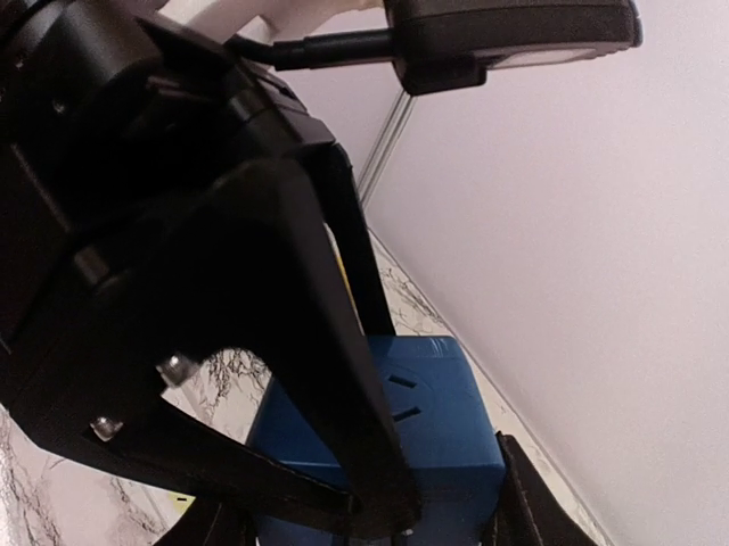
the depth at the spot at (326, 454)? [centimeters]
7.6 cm
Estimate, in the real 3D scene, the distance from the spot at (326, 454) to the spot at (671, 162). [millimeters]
550 mm
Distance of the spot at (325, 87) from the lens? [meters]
0.686 m
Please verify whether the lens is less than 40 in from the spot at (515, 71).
yes
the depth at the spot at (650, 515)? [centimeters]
36.7 cm
